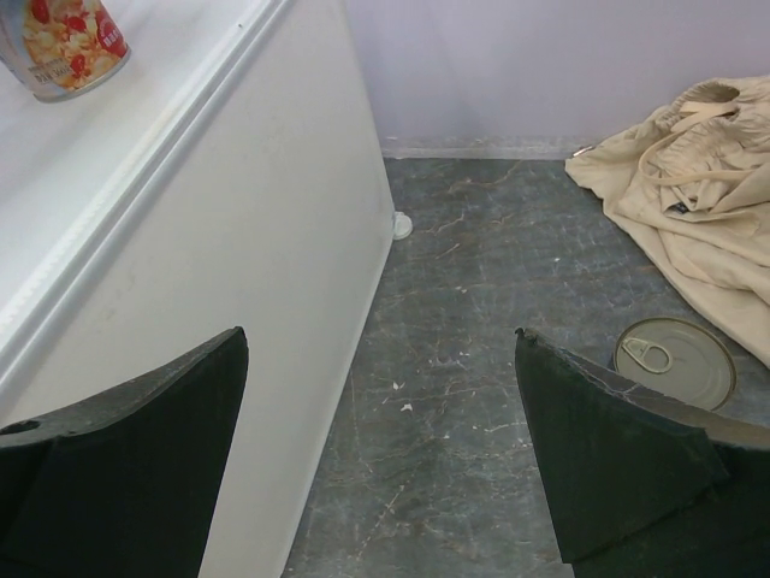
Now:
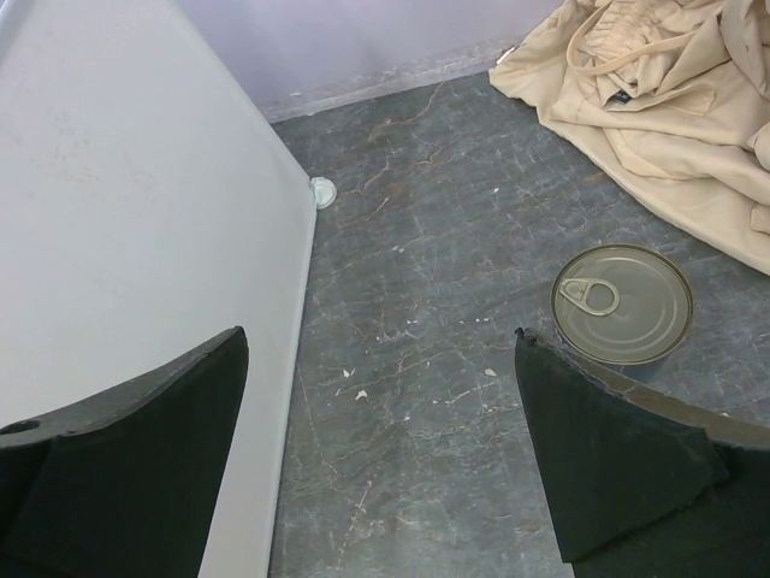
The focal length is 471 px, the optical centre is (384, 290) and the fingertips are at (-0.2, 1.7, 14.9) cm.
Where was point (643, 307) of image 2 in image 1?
[692, 374]
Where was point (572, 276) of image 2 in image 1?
[634, 336]
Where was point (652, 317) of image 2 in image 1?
[699, 383]
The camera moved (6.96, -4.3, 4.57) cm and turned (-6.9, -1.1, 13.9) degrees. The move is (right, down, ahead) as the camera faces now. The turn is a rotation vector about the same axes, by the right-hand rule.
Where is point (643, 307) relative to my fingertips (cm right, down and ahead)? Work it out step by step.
Match in image 1: (692, 374)
Lens distortion: small
With the camera's turn undone = (692, 374) rotated by (6.9, 1.1, -13.9) degrees = (708, 240)
Parallax in y = 240 − 307 = -67 px
Pixels from centre = 240 − 290 = -50 px
Depth = (focal length × move down − pixels from centre × move ahead) / parallax = (471 × (-4.3) − (-50) × 4.57) / (-67) = (-2025.3 − (-228.5)) / (-67) = -1796.8 / (-67) = 26.8 cm
Right of the camera = (x − centre x) × depth / focal length = (643 − 384) × 26.8 / 471 = 14.7 cm
Down from the camera = (y − centre y) × depth / focal length = (307 − 290) × 26.8 / 471 = 1.0 cm
Offset = (right, down, depth) − fingertips = (14.7, 1.0, 26.8) − (-0.2, 1.7, 14.9) = (14.9, -0.7, 11.9) cm
Would the fingertips close on that exact spot? no
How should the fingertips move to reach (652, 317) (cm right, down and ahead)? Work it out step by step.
Match in image 1: (699, 383)
Lens distortion: small
With the camera's turn undone = (699, 383) rotated by (6.9, 1.1, -13.9) degrees = (716, 247)
Parallax in y = 247 − 317 = -70 px
Pixels from centre = 247 − 290 = -43 px
Depth = (focal length × move down − pixels from centre × move ahead) / parallax = (471 × (-4.3) − (-43) × 4.57) / (-70) = (-2025.3 − (-196.51)) / (-70) = -1828.79 / (-70) = 26.1 cm
Right of the camera = (x − centre x) × depth / focal length = (652 − 384) × 26.1 / 471 = 14.9 cm
Down from the camera = (y − centre y) × depth / focal length = (317 − 290) × 26.1 / 471 = 1.5 cm
Offset = (right, down, depth) − fingertips = (14.9, 1.5, 26.1) − (-0.2, 1.7, 14.9) = (15.1, -0.2, 11.2) cm
Would the fingertips close on that exact spot? no
